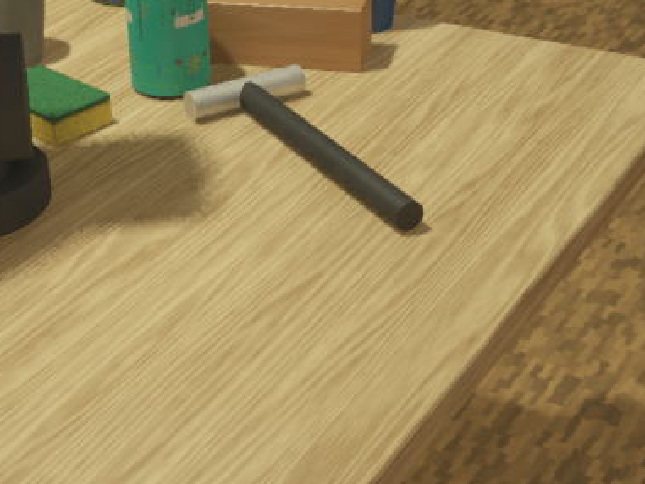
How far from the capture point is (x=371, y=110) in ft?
4.403

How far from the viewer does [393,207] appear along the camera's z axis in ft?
3.765

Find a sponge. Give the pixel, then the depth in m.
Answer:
(65, 105), 1.293 m

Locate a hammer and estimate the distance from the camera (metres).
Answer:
[303, 137], 1.249 metres

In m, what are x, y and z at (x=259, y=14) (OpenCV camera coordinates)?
(-0.058, -0.212, 1.403)

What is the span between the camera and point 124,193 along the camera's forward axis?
121.4cm

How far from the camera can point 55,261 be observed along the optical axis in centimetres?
112.2

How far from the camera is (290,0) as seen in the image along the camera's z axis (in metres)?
1.405

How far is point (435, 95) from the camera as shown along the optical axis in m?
1.367

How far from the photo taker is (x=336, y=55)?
1408 mm

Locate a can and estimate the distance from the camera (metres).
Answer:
(168, 29), 1.330 metres

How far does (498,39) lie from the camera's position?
1475 millimetres
